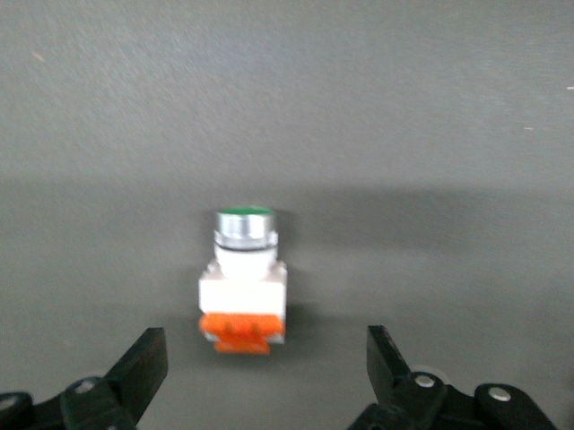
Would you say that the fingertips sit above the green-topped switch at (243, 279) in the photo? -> No.
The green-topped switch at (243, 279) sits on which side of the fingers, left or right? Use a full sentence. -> Relative to the end effector, the green-topped switch at (243, 279) falls on the left.
